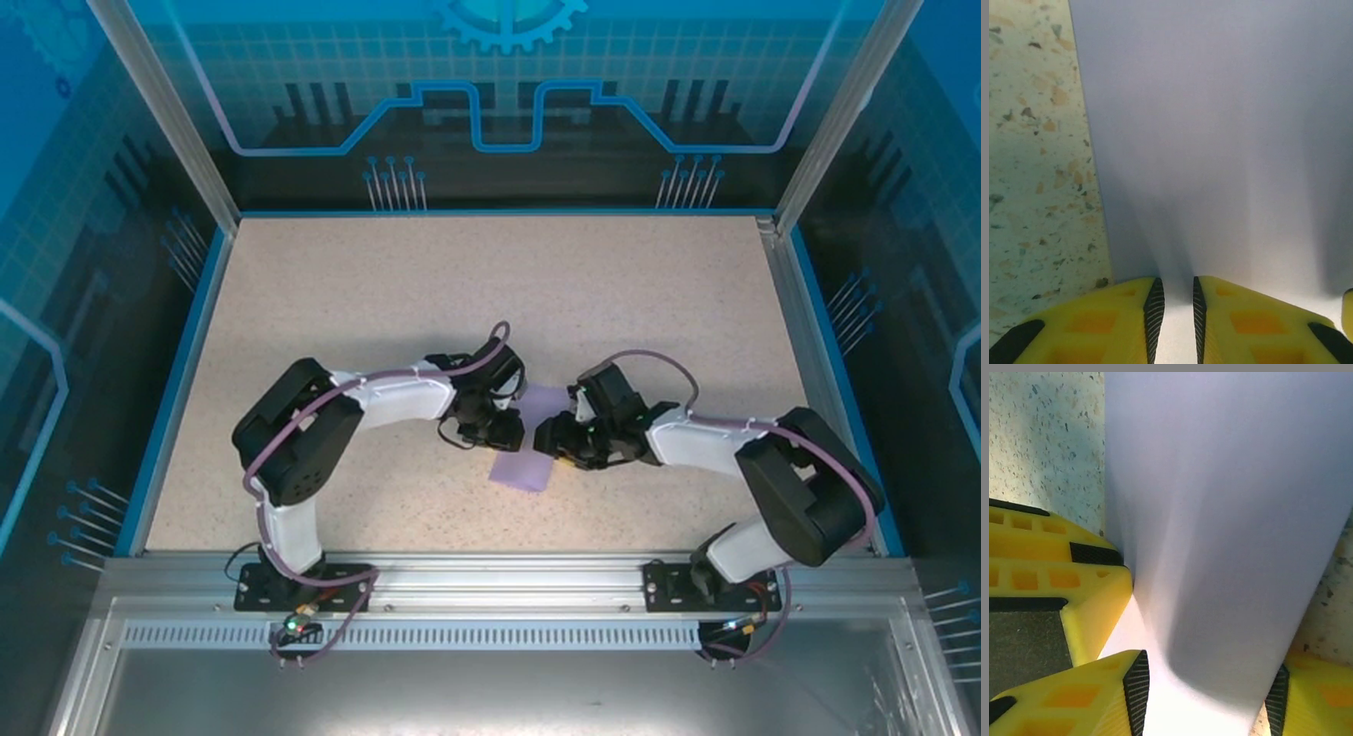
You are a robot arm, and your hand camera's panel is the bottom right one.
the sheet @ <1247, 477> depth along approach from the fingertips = 10 mm
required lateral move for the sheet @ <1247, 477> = right
